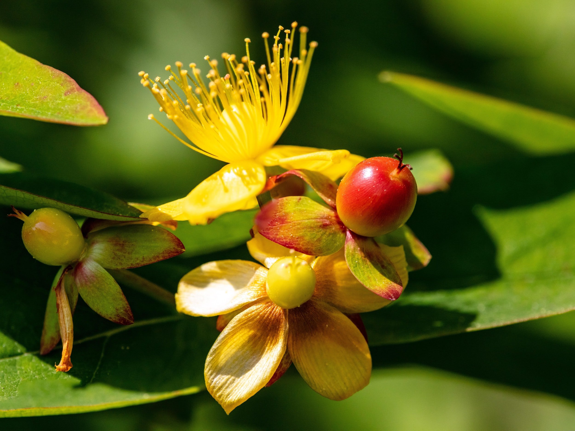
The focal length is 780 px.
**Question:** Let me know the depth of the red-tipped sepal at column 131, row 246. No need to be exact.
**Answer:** about 85 mm

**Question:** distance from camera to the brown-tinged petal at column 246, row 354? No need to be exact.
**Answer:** about 83 mm

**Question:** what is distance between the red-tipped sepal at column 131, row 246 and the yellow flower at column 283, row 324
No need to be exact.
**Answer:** about 19 mm

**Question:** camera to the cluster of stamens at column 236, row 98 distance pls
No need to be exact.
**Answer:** about 97 mm

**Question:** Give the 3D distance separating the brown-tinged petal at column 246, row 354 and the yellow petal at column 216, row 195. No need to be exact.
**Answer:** about 18 mm

